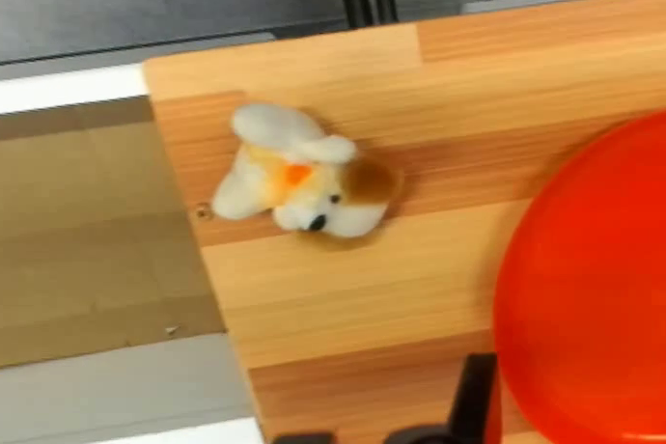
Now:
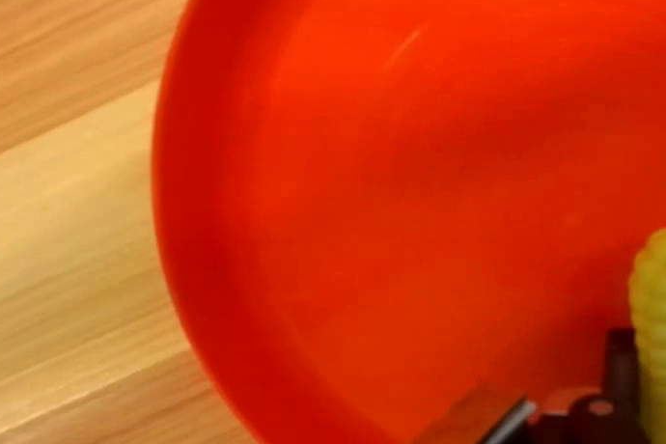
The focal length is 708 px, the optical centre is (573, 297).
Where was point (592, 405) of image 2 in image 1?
on the gripper
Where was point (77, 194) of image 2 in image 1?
[469, 241]
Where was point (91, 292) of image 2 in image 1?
[450, 290]
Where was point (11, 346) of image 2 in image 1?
[394, 307]
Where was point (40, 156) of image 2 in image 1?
[459, 218]
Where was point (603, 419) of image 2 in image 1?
on the gripper
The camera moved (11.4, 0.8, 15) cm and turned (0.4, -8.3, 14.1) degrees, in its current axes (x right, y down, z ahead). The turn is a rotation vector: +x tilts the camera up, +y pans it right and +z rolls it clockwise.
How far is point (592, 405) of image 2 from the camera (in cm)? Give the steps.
Same point in image 1: it moves with the camera, so can't triangulate
Depth ≈ 12.6 cm
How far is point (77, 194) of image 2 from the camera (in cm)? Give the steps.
Same point in image 1: (469, 241)
Lens distortion: small
Without the rotation = (469, 241) rotated by (-0.4, 8.3, -14.1) degrees = (562, 261)
Shift in x = 562 - 77 = 485 px
Pixels from centre = 562 - 573 = -11 px
Depth = (focal length × move right - pixels from centre × move ahead) / shift = (708 × 11.4 - (-11) × 15) / 485 = (8071.2 - (-165)) / 485 = 8236.2 / 485 = 17.0 cm
